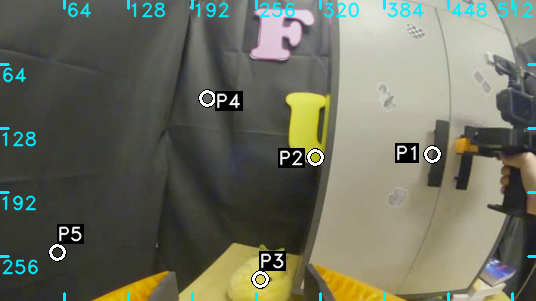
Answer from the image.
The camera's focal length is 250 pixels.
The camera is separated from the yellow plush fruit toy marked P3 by 25.0 inches.
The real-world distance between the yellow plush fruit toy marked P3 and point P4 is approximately 35.5 inches.
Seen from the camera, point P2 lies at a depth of 40.8 inches.
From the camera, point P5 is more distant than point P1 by 2.9 inches.
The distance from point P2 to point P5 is 42.5 inches.
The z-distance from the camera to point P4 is 44.1 inches.
